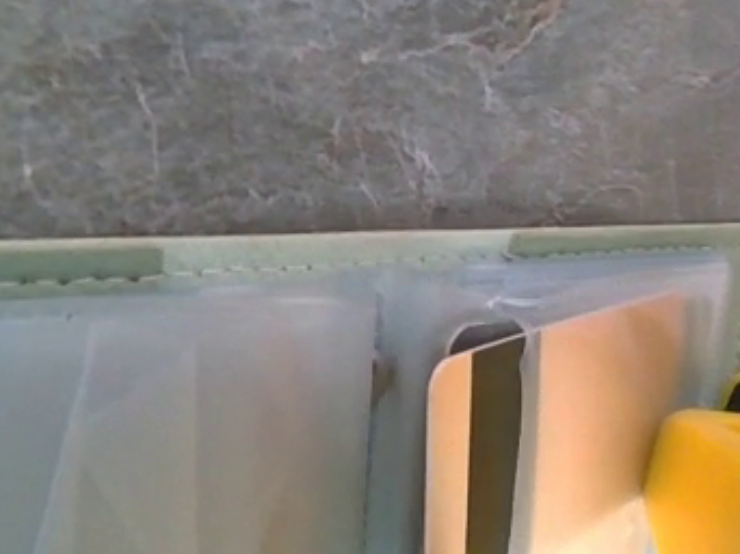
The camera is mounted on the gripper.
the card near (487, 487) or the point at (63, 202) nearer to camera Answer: the point at (63, 202)
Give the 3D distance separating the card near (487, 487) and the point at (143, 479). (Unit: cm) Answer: approximately 4.2 cm
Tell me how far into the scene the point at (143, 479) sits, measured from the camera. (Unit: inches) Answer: approximately 3.2 in
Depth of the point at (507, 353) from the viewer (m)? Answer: approximately 0.102 m
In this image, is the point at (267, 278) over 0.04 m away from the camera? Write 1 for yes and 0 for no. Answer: 1
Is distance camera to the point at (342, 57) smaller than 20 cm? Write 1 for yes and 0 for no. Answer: 1
